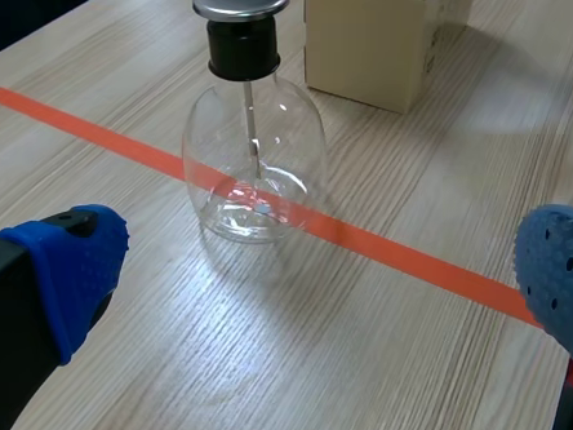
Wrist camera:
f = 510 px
1. Could you tell me how far apart pixel (236, 225) and pixel (555, 106) really are?
A) 52.6 cm B) 29.1 cm
B) 29.1 cm
2. Report the depth value at pixel (236, 225).
A) 10.5 cm B) 15.3 cm C) 22.4 cm D) 32.7 cm
D) 32.7 cm
3. Please report the distance between the lens and pixel (279, 17).
A) 55.5 cm B) 118.4 cm
A) 55.5 cm
4. How long would a straight line from pixel (279, 17) to pixel (319, 224) be?
A) 7.3 cm B) 14.9 cm C) 30.4 cm
C) 30.4 cm
5. At what distance from the camera does pixel (319, 224) appear?
A) 35.1 cm B) 16.1 cm
A) 35.1 cm
6. I'd like to know how much farther pixel (555, 106) is than pixel (342, 257) from where the camera is.
A) 9.1 cm B) 16.4 cm
A) 9.1 cm
